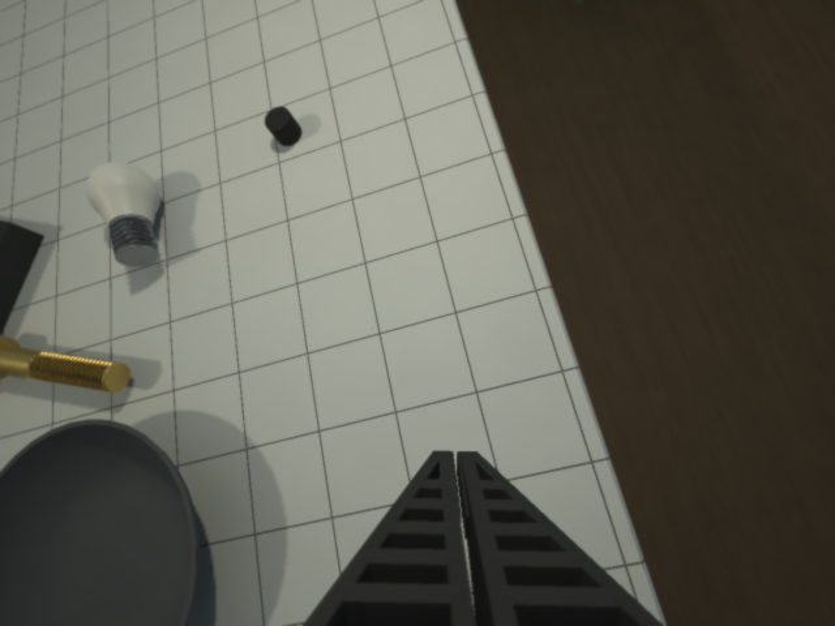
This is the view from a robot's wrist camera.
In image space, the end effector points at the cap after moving up.
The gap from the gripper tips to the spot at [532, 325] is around 14 cm.
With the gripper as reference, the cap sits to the left.
